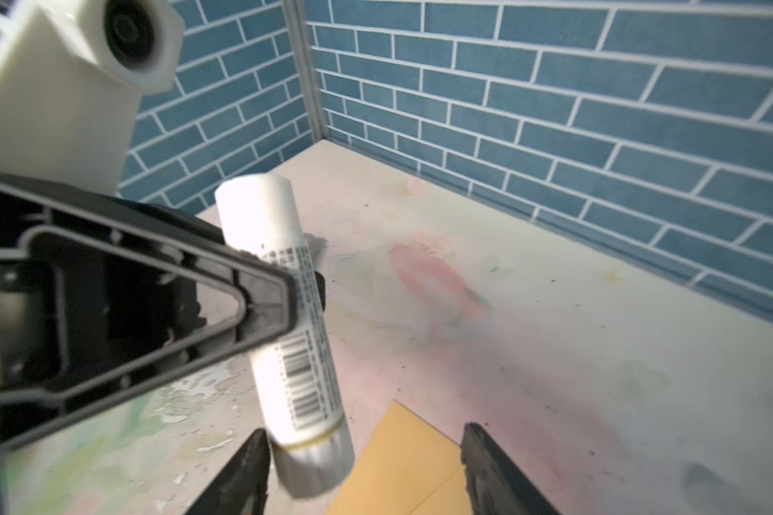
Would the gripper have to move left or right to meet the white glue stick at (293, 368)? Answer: left
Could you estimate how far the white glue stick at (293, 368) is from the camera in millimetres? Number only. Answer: 84
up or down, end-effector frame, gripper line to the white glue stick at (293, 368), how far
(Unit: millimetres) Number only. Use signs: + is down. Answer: -27
